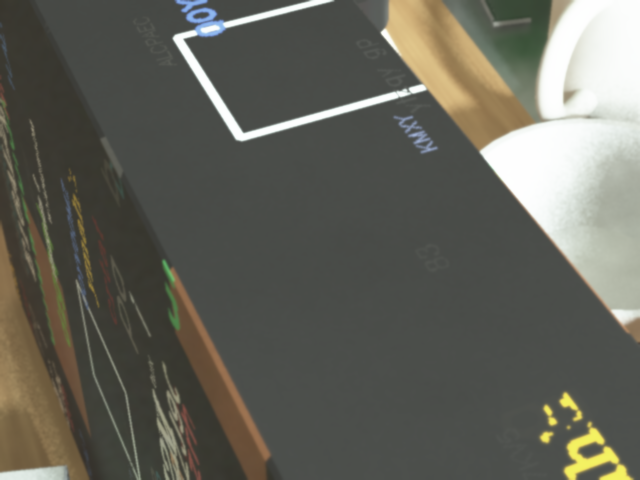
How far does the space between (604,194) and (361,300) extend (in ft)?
1.094

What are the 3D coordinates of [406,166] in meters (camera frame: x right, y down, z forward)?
(0.014, -0.012, 0.229)

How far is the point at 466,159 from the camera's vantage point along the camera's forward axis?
0.753ft

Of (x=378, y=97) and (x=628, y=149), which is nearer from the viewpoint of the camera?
(x=378, y=97)

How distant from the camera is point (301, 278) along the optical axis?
0.687 ft

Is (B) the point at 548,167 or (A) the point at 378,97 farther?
(B) the point at 548,167

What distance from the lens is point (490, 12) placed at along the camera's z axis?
24.94 inches

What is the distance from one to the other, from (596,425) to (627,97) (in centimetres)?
37.3

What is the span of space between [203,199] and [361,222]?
0.085 ft

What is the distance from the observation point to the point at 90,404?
0.374m

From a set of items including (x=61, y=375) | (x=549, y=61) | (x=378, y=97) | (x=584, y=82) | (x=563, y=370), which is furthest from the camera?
(x=584, y=82)

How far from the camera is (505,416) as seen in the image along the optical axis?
18.9 cm

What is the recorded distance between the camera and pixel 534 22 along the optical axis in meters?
0.633

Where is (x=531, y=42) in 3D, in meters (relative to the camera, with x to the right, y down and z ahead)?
(0.094, -0.088, 0.621)

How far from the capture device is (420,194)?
0.733ft

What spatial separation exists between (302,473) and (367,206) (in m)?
0.054

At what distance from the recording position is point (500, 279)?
8.22 inches

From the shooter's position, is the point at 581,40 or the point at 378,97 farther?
the point at 581,40

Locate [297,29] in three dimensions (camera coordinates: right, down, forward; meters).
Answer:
(-0.004, -0.039, 0.258)

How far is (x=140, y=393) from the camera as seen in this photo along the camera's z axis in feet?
0.913

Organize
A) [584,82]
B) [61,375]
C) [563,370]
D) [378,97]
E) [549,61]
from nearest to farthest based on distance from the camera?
[563,370] < [378,97] < [61,375] < [549,61] < [584,82]

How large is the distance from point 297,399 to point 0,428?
289 mm

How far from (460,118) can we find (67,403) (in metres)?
0.220
